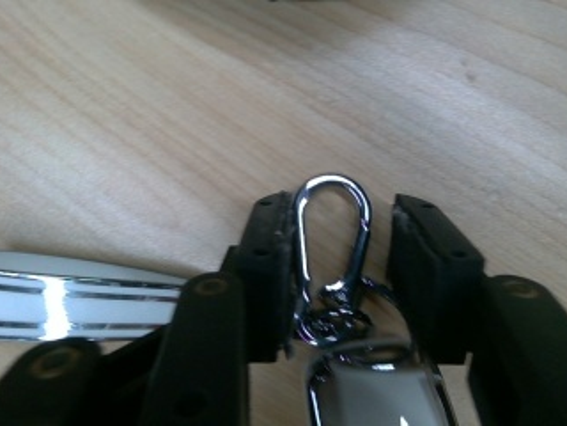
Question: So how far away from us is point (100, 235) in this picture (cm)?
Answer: 11.3 cm.

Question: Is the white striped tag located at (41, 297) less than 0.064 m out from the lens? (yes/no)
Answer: No.

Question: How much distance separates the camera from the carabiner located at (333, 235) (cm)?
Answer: 10.9 cm.

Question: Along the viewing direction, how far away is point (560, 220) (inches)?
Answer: 4.2 in.

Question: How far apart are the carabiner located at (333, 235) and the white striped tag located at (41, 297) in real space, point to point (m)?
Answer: 0.071 m.

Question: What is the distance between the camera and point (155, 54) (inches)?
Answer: 4.3 in.

